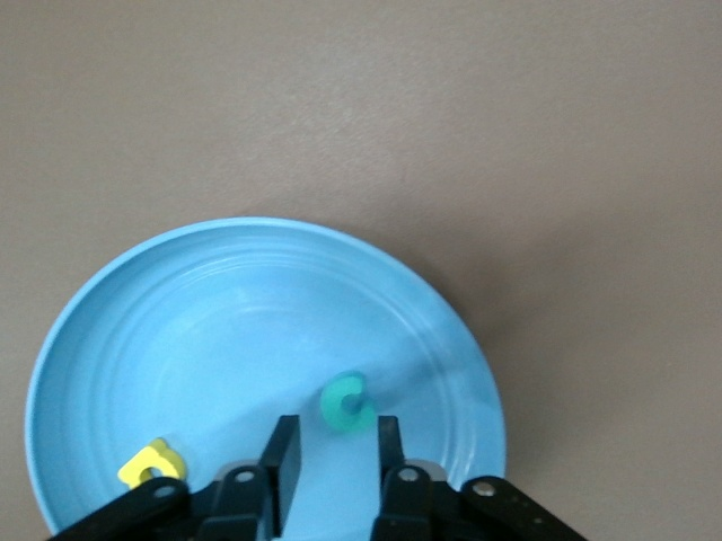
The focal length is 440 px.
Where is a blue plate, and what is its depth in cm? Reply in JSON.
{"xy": [219, 327], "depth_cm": 19.2}
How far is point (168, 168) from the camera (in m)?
0.187
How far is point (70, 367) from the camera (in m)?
0.186
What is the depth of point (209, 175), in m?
0.187
